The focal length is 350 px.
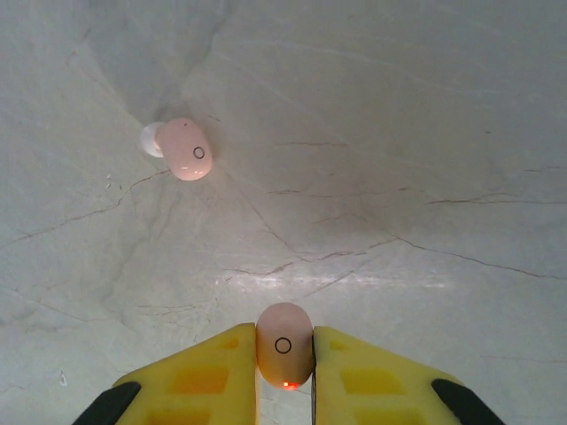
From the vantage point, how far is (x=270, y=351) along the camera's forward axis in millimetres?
85

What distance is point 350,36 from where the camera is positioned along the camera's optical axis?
0.103m

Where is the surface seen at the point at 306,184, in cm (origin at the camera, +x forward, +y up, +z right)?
(12.2, 1.0, 0.9)

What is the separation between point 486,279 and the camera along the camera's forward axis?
116mm

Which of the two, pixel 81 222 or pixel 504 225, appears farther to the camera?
pixel 81 222

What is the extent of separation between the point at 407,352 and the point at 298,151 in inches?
3.44

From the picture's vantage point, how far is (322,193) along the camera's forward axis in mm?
121

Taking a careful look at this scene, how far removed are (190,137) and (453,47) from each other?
3.31 inches

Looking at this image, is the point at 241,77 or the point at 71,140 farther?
the point at 71,140

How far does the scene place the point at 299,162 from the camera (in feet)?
0.393

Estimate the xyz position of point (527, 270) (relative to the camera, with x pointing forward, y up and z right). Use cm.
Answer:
(11.1, -1.8, 8.0)

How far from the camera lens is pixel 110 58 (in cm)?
12.6

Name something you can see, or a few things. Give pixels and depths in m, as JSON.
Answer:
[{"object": "grey marbled table", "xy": [399, 159], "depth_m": 0.111}, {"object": "small pink plastic earbud", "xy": [283, 332], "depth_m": 0.085}]

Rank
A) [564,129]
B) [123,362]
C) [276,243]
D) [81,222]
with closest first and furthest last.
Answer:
[564,129] → [276,243] → [81,222] → [123,362]

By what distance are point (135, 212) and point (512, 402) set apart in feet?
0.538

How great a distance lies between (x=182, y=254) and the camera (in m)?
0.146

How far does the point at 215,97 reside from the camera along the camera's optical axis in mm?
120

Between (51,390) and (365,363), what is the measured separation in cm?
21.9
